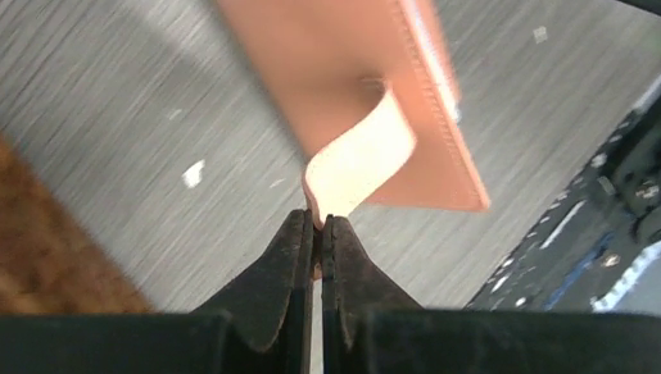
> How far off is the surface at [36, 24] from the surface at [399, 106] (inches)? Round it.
5
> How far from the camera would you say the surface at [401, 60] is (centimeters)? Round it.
17
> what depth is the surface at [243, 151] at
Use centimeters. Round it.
23
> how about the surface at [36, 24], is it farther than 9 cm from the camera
Yep
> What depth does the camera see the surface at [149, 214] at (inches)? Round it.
9
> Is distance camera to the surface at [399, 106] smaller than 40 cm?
Yep
